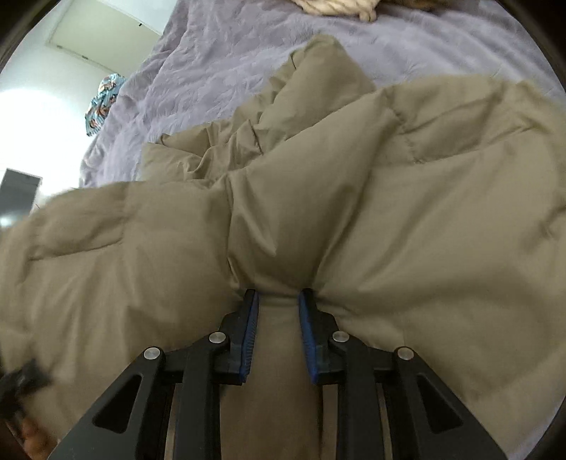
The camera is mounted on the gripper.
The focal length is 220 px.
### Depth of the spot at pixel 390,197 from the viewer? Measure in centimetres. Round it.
~10 centimetres

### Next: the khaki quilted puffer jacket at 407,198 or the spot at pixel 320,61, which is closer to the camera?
The khaki quilted puffer jacket at 407,198

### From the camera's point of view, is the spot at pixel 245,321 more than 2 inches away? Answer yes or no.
Yes

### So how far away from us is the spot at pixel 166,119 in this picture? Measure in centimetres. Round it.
~35 centimetres

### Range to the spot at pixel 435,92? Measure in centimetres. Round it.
~9 centimetres

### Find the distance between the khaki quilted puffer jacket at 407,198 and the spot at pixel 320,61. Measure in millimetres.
~137 millimetres

